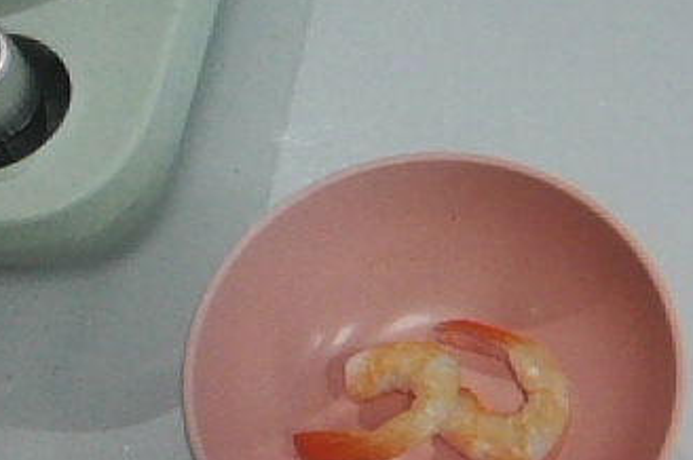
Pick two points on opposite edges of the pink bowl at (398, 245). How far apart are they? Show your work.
Actual size ≈ 13.2 cm
Edges: (184, 381), (679, 381)
Apparent size = 679 − 184 = 495 px
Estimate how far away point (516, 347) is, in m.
0.332
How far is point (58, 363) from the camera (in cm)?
34.6
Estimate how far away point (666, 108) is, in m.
0.388
